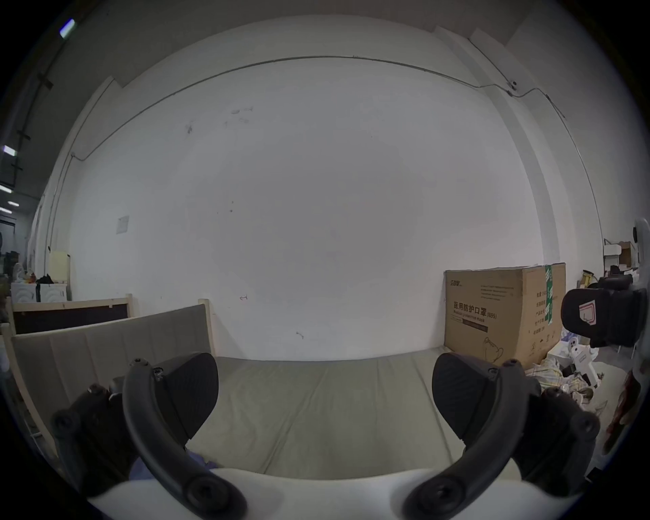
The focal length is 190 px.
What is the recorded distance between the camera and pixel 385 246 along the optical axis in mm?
1085

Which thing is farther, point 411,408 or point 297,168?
point 297,168

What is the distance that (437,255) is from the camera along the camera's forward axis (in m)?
1.077

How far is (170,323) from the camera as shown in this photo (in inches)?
27.14

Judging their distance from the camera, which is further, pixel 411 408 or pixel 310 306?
pixel 310 306

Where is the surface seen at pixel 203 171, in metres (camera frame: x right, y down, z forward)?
(-0.900, -0.665, 1.140)

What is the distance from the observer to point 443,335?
104.8cm

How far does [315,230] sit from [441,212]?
832 millimetres

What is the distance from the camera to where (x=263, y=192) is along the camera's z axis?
1.117 metres

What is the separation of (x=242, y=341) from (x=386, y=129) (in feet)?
5.662

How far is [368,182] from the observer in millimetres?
1107

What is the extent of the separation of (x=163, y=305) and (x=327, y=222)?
1.335 meters

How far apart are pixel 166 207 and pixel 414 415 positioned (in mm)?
1931

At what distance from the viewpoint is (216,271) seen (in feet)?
3.571

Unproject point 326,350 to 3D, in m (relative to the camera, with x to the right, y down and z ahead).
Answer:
(0.009, 0.527, 1.048)

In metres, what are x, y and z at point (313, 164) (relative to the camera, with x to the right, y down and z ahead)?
(-0.076, -0.610, 1.121)

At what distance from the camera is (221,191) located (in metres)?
1.124

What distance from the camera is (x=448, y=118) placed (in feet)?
3.654

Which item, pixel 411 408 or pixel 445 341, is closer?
pixel 411 408

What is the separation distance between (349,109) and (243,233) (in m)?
1.180

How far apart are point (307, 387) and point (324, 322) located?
391 millimetres
